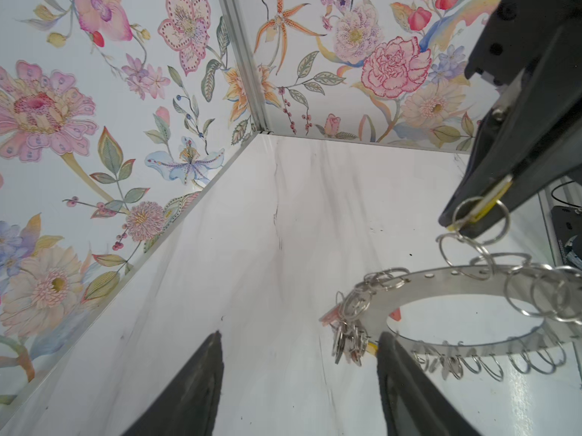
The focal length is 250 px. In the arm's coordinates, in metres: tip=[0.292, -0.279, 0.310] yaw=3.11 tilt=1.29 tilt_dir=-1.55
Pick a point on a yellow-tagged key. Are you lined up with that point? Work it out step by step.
Yellow-tagged key: pixel (490, 199)
Going straight down, the gripper lands: below the image
Gap right in the image ≈ 0.080 m
Gap up in the image ≈ 0.038 m
Image right, in the arm's axes = (cos(yaw), sin(yaw)) = (cos(3.11), sin(3.11)) = (-1.000, 0.032)
Image up, in the arm's axes = (-sin(yaw), cos(yaw)) = (-0.032, -1.000)
Move = gap right × image right + gap up × image up = 0.080 × (-1.000, 0.032) + 0.038 × (-0.032, -1.000) = (-0.081, -0.035) m
Target = tip + move = (0.292, -0.279) + (-0.081, -0.035) = (0.211, -0.314) m
Length of the move = √((-0.081)² + (-0.035)²) = 0.088 m
Lined up (within 0.02 m)? 0.088 ≥ 0.02, so no
